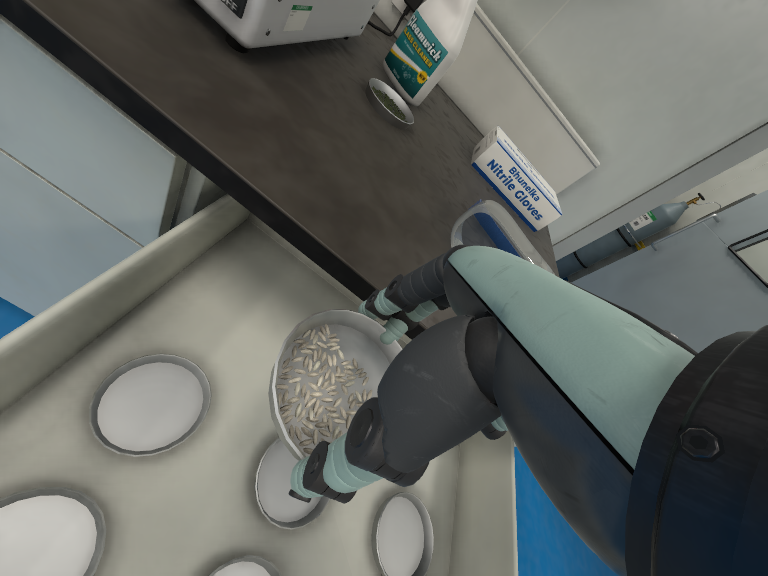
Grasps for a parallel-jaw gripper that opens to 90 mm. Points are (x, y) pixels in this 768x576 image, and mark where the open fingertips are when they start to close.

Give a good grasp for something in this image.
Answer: [[128, 474], [133, 430]]

